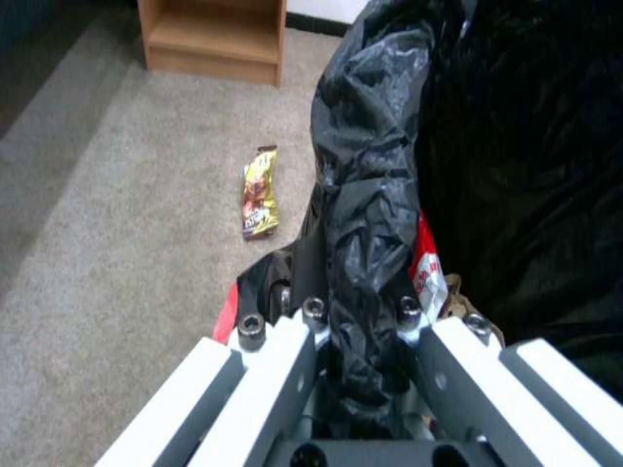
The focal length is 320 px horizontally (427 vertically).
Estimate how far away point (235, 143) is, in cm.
78.8
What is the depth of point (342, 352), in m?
0.091
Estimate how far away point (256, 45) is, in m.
0.954
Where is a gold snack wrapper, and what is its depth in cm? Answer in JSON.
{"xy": [260, 219], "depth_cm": 64.5}
